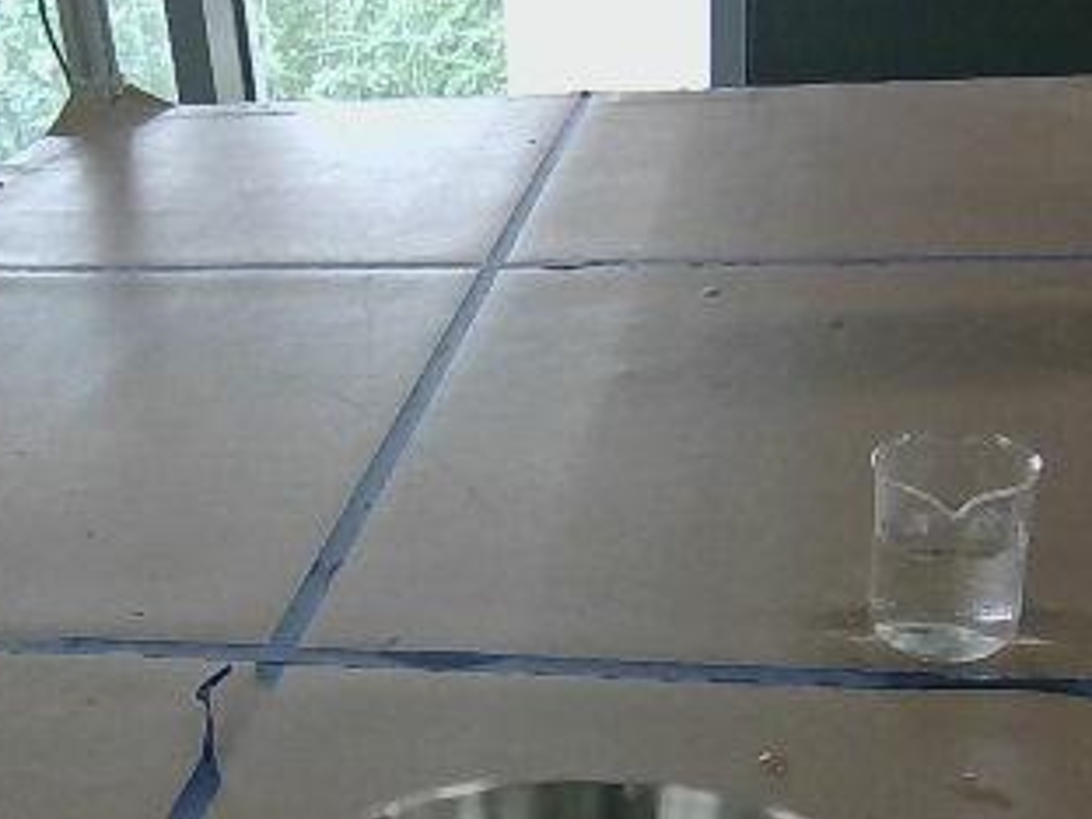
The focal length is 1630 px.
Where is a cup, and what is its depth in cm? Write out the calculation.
Position in the image: (953, 561)
Edges: (874, 545), (1028, 549)
Size in the image = sqrt((1028 - 874)^2 + (549 - 545)^2) = 154 px
Physical size ≈ 4.5 cm
Distance = focal length * physical size / size in the image = 1630 * 4.5 / 154 = 47.6 cm
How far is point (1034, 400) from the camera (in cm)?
67.3
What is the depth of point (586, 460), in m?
0.656
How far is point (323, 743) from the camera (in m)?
0.496
